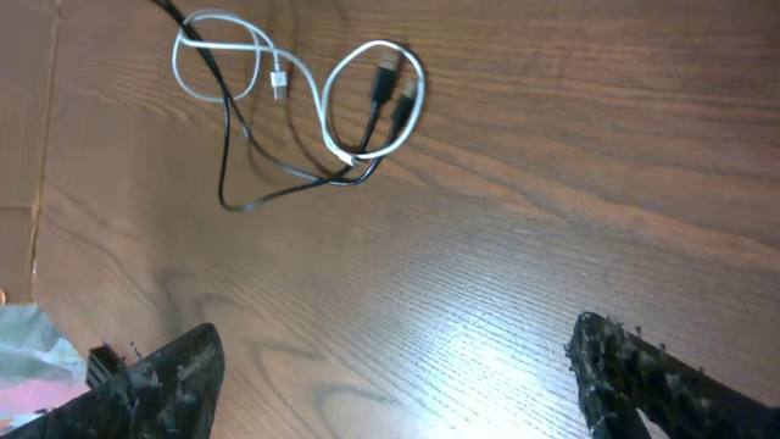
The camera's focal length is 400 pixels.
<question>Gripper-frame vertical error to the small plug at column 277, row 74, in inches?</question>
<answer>1.5 inches up.</answer>
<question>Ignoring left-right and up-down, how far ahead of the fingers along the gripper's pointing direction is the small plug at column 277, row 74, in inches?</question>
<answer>~13.9 inches.</answer>
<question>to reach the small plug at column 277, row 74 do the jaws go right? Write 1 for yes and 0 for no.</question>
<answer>0</answer>
